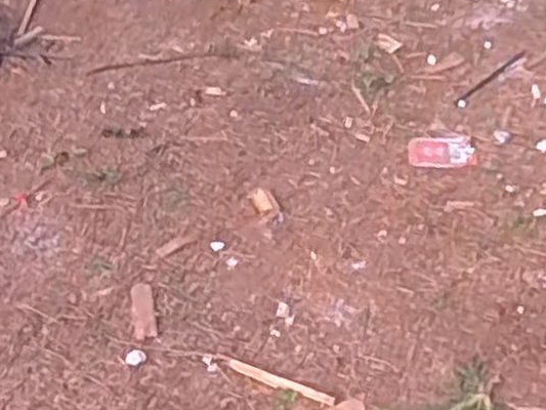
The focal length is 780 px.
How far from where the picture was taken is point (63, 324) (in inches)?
35.52

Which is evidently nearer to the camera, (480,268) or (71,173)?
(480,268)

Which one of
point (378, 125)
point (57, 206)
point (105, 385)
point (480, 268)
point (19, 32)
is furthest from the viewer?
point (19, 32)

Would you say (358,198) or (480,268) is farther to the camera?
(358,198)

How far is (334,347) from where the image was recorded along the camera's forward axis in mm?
879

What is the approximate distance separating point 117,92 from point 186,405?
596mm

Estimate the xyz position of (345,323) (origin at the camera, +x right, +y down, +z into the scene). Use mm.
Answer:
(83, 136, 903)

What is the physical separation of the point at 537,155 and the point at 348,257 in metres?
0.341

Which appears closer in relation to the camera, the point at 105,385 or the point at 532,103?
the point at 105,385

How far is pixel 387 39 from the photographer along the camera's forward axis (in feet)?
4.497

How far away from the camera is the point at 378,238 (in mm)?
1002

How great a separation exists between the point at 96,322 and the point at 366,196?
1.315ft

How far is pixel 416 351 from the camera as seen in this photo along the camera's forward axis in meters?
0.870

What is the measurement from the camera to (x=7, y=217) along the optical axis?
41.17 inches

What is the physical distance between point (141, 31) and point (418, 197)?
2.023 feet

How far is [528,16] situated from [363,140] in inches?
17.45

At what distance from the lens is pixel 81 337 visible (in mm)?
888

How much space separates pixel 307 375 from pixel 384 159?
389 mm

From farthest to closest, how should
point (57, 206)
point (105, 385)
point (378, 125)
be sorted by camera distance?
point (378, 125) → point (57, 206) → point (105, 385)

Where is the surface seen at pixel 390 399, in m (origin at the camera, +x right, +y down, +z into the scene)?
(0.123, 0.205, 0.828)

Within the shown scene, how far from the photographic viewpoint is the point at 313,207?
104.4 cm

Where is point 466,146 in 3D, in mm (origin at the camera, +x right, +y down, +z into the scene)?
(277, -85, 1144)

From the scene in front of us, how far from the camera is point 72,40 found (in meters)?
1.360
